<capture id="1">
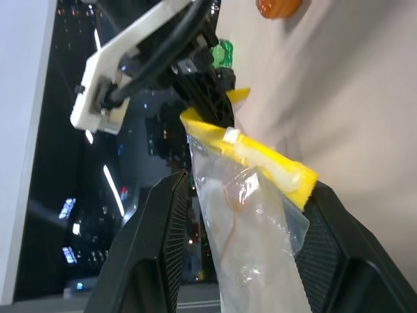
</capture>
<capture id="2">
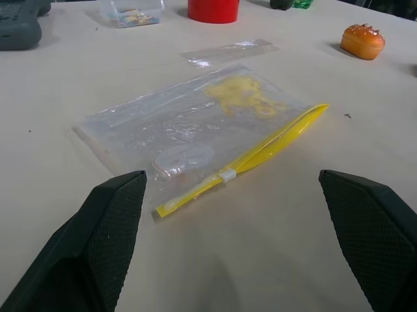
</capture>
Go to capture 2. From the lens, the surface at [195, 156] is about 21.1 centimetres away.
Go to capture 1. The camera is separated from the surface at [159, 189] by 8.1 centimetres.
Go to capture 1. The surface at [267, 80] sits 34.9 centimetres from the camera.
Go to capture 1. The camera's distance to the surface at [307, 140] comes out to 24.5 centimetres.
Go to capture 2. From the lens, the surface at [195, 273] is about 14.0 centimetres away.
